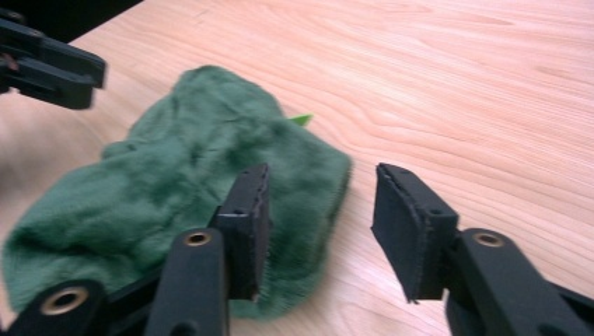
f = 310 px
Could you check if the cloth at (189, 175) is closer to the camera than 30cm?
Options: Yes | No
Yes
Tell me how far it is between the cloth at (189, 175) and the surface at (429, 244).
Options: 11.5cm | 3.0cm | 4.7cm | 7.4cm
11.5cm
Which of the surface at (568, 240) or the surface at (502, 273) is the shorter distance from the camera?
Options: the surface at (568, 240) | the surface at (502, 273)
the surface at (502, 273)
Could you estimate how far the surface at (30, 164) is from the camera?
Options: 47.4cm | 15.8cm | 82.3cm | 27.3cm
27.3cm
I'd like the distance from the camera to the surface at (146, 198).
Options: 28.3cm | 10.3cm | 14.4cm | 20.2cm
14.4cm
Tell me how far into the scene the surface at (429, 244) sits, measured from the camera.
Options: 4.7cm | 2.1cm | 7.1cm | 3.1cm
7.1cm
